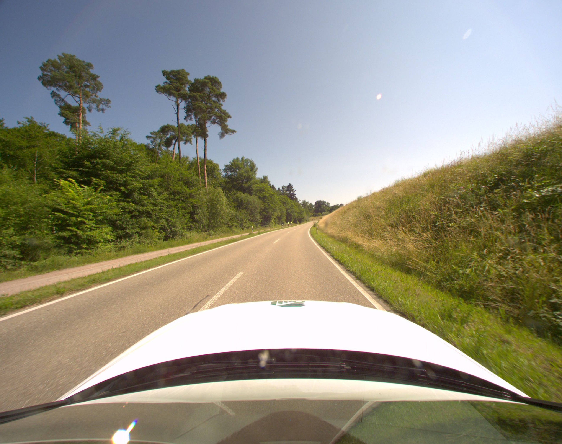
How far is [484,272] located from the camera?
436cm

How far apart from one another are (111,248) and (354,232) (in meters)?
17.0

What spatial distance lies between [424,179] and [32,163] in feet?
144

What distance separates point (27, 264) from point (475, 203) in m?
20.0

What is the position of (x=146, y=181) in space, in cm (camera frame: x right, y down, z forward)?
(-1198, -332, 1815)

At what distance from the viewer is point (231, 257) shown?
353 inches

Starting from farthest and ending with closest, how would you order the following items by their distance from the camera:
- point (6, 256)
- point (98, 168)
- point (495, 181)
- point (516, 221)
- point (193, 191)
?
point (193, 191)
point (98, 168)
point (6, 256)
point (495, 181)
point (516, 221)

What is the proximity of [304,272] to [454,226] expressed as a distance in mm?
5046

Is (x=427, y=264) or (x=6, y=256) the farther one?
(x=6, y=256)

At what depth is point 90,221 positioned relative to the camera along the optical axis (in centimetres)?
1309

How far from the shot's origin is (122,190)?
723 inches

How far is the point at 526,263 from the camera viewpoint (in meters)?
3.78

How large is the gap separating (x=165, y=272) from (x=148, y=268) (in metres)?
1.07

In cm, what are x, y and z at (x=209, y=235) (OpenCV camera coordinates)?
(-929, 180, 2573)

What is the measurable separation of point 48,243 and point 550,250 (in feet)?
62.9

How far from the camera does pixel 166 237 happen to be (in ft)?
67.4

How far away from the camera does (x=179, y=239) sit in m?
21.0

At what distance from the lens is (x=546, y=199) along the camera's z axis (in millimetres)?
5293

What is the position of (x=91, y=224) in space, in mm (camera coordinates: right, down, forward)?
(-12338, 250, 13431)

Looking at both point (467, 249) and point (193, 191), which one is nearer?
point (467, 249)

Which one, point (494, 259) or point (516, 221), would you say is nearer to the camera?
point (494, 259)

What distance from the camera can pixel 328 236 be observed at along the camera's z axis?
19554mm

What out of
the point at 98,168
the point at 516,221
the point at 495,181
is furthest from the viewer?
the point at 98,168
